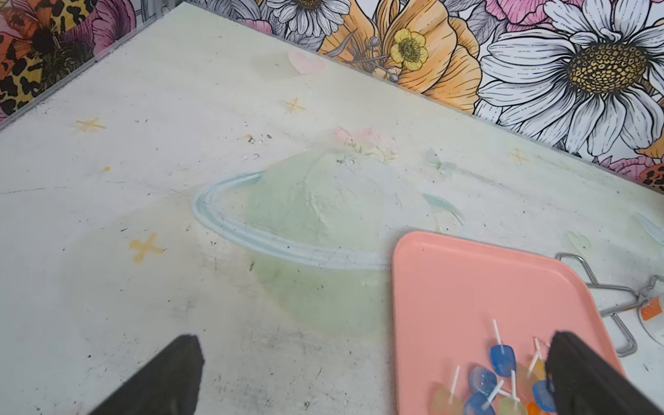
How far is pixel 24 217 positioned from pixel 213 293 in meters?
0.145

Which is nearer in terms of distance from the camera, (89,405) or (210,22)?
(89,405)

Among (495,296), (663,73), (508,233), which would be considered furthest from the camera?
(663,73)

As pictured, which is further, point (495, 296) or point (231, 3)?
point (231, 3)

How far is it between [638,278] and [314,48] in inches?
21.05

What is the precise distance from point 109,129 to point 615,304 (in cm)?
54.6

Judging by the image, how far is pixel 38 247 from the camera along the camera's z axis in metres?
0.288

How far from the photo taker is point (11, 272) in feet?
0.904

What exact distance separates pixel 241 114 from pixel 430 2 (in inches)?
11.69

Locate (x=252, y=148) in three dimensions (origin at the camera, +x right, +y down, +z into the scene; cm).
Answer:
(-8.1, -6.0, 38.6)

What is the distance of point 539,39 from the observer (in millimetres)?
459

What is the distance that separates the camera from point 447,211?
0.401m

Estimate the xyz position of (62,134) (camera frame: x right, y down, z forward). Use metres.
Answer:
(-0.231, -0.063, 0.341)

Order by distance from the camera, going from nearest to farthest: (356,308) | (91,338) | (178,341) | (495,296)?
1. (178,341)
2. (91,338)
3. (356,308)
4. (495,296)

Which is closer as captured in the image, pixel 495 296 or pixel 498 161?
pixel 495 296

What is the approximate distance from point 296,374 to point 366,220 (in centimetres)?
14.5

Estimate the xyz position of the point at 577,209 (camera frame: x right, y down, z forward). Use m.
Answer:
(0.341, 0.003, 0.462)

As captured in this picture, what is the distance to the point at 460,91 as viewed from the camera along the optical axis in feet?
1.792

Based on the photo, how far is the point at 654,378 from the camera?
33.6cm

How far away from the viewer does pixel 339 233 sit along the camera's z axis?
35.2cm

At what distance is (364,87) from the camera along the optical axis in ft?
1.645

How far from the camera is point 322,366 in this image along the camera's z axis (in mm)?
282

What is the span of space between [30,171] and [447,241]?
0.361m
